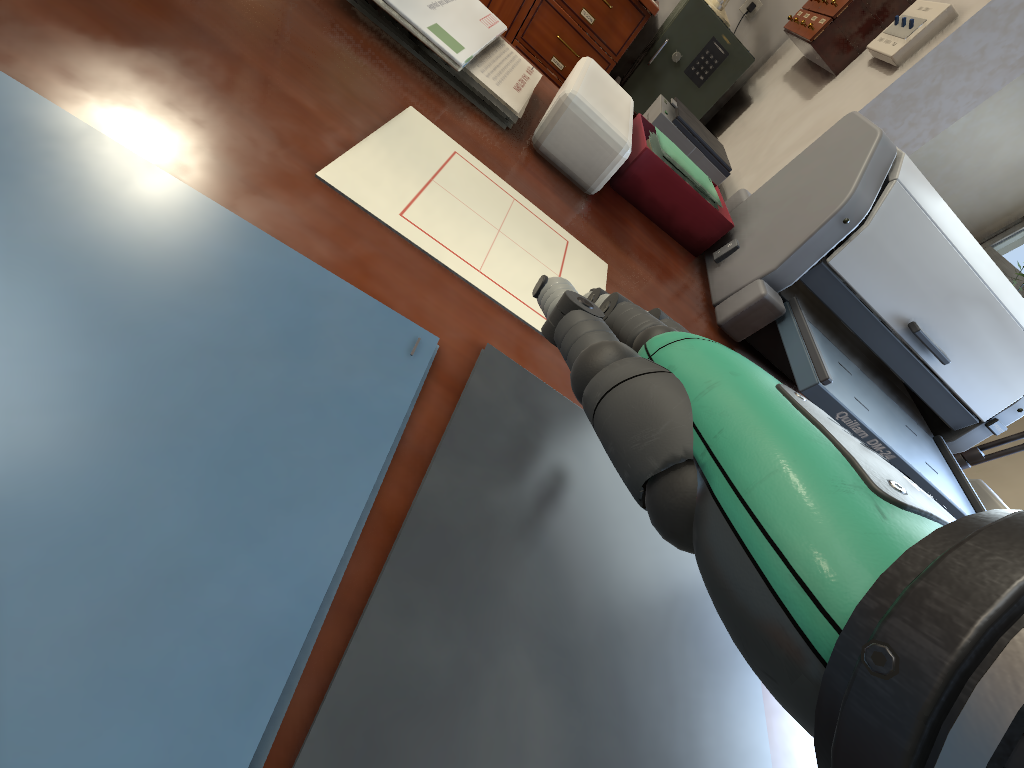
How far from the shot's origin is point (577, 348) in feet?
0.44

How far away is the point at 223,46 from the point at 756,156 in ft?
7.30

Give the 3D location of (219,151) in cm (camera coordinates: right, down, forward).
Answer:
(-13.7, -10.9, 20.2)

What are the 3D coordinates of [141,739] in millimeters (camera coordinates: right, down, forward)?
(-85, 81, 99)

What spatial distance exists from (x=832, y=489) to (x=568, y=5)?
2.76 m

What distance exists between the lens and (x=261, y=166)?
21.3cm

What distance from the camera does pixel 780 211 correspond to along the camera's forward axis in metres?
0.47

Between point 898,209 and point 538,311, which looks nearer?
point 538,311

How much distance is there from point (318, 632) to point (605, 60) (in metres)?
2.76

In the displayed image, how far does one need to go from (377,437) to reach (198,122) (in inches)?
6.92

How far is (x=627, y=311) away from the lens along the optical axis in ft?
0.53

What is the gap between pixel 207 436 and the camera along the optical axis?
5.38 inches

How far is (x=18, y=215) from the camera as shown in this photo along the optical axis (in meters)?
0.14

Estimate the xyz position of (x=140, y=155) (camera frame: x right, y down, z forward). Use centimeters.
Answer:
(-15.3, -9.4, 17.8)

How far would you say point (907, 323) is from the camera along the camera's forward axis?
0.44 metres

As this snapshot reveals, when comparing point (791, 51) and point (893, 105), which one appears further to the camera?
point (791, 51)

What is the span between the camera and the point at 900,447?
0.40m

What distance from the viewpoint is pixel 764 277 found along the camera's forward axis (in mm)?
435

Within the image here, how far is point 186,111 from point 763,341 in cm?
52.1

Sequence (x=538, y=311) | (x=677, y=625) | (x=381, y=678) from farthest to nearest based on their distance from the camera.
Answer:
(x=538, y=311), (x=677, y=625), (x=381, y=678)

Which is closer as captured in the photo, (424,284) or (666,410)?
(666,410)

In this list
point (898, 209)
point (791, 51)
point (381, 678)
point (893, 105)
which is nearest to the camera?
point (381, 678)

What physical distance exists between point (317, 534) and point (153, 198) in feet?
0.47
